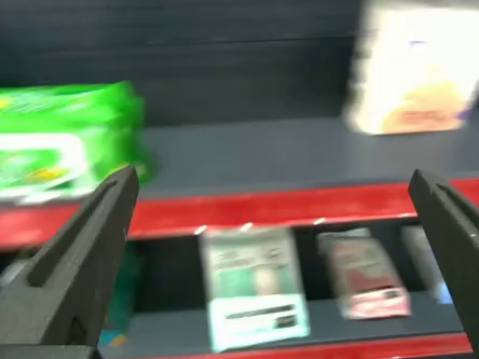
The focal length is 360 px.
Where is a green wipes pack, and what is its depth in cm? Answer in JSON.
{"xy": [25, 141], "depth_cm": 31.7}
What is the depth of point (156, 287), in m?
0.751
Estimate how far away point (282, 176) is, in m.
0.387
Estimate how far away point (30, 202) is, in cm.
37.2
